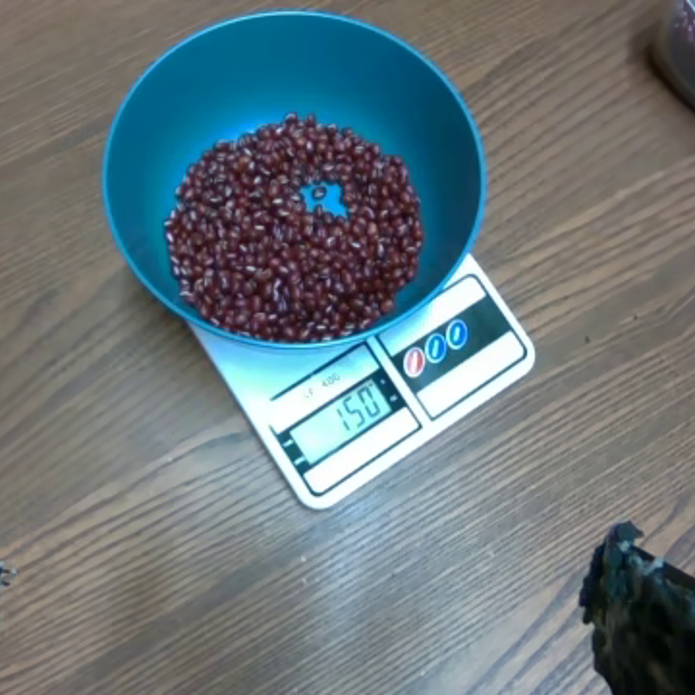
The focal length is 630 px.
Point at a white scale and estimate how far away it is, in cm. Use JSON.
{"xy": [346, 406], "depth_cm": 33.1}
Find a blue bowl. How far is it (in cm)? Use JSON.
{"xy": [278, 64], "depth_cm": 32.0}
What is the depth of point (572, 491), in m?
0.34
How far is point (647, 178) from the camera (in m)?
0.39
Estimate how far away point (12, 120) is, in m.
0.40
